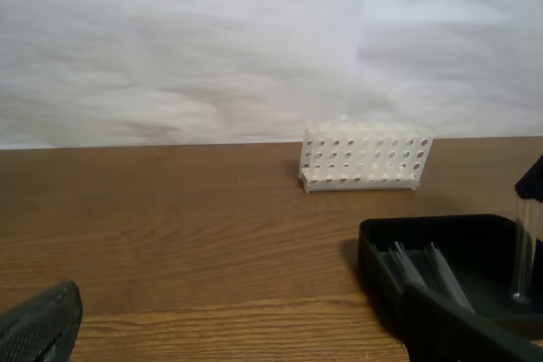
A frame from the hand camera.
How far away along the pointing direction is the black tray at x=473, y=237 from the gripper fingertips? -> Roughly 253 mm.
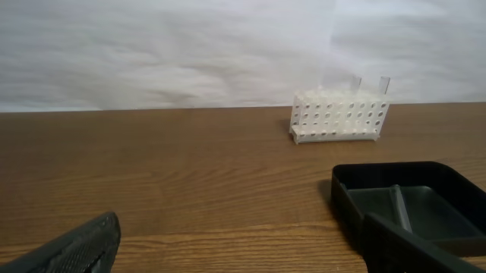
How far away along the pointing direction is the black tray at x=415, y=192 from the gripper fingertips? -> Roughly 238 mm.
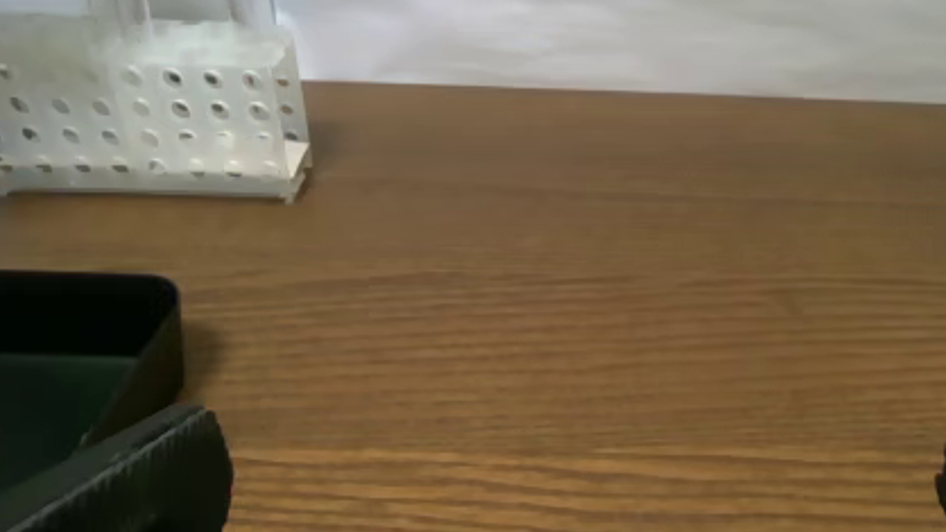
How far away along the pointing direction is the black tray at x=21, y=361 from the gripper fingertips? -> Roughly 184 mm.
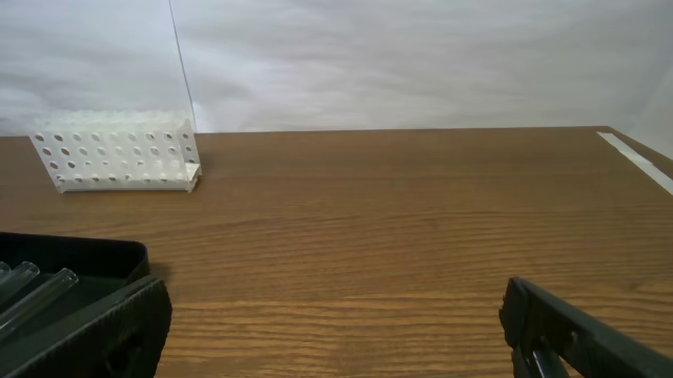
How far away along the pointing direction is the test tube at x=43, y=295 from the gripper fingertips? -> Roughly 148 mm.
